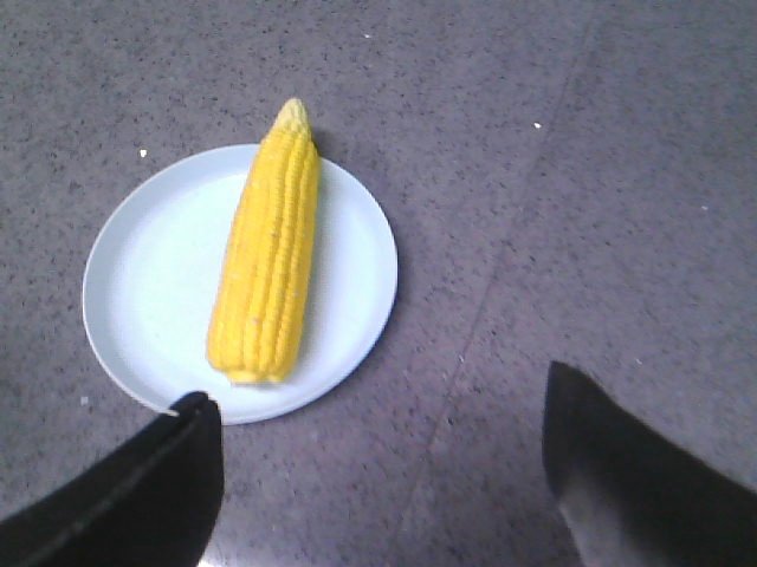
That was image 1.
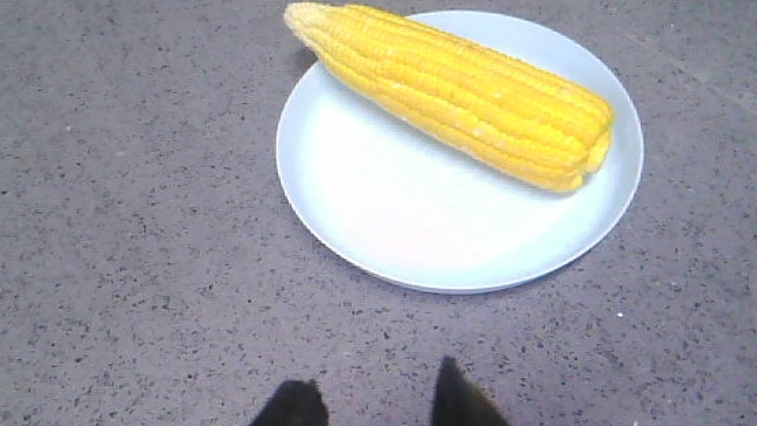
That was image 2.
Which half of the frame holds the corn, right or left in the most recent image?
Right
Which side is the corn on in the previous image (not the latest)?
Left
